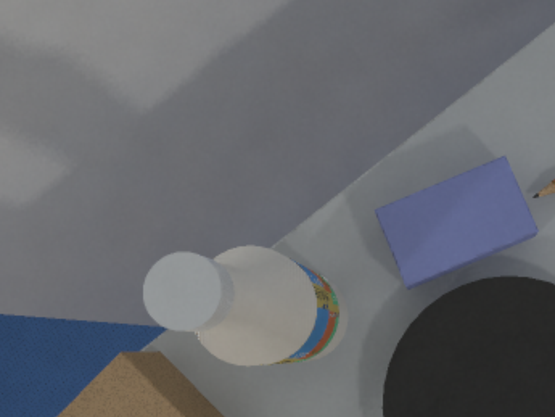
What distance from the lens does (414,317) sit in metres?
0.505

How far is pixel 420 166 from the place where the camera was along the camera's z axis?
52.2 centimetres

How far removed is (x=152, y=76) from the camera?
2.264ft

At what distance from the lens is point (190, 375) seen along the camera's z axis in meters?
0.533

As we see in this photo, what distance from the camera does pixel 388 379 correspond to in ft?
1.588

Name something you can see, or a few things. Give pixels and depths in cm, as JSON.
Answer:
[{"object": "bottle", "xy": [248, 305], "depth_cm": 33.4}, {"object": "block", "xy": [456, 222], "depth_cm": 48.2}]
